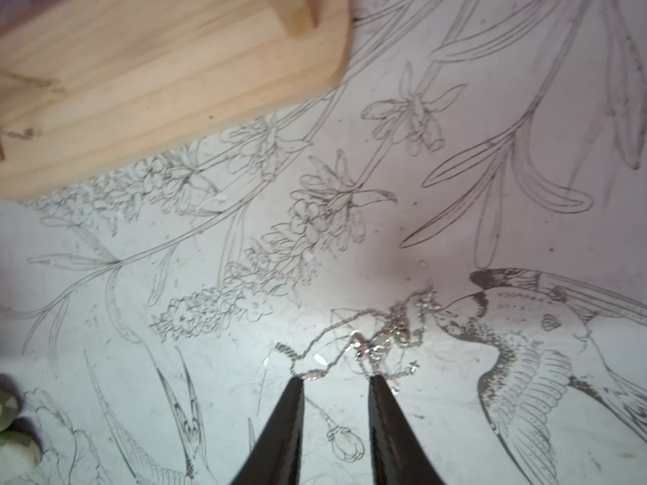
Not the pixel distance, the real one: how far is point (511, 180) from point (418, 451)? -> 11.1cm.
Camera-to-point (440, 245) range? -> 13.1cm.
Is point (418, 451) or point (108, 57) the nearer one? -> Point (418, 451).
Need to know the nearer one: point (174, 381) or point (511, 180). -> Point (511, 180).
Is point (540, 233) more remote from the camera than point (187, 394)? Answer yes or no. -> No.
